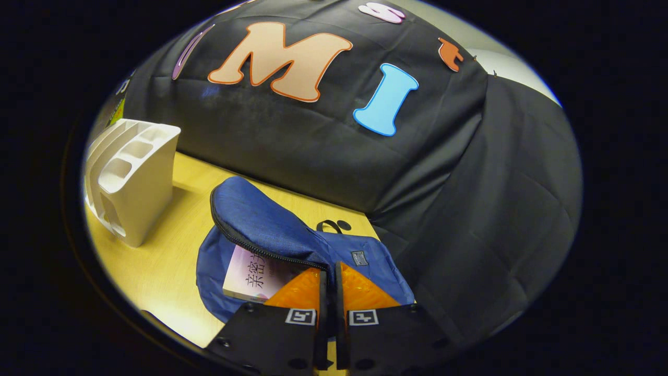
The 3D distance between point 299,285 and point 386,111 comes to 22 inches.
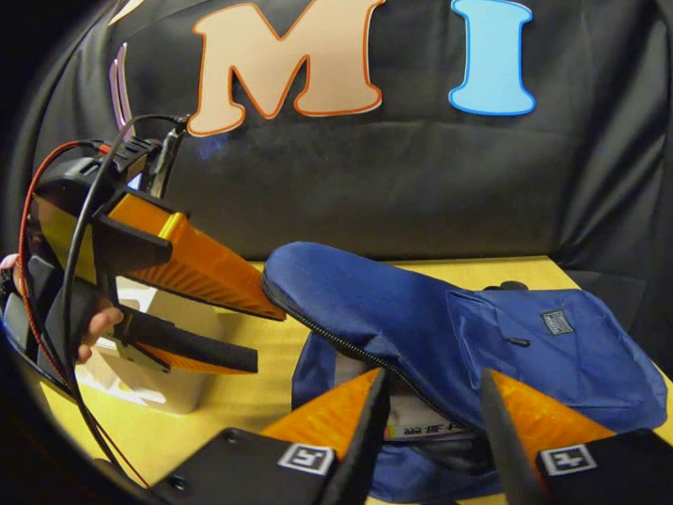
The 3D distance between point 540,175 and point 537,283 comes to 10 inches.
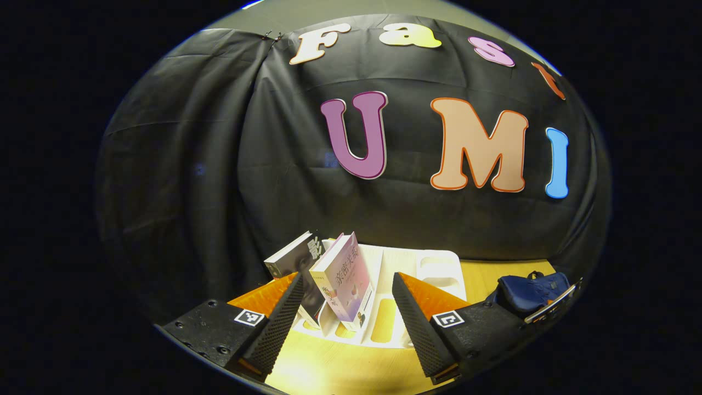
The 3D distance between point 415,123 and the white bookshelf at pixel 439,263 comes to 16 inches.
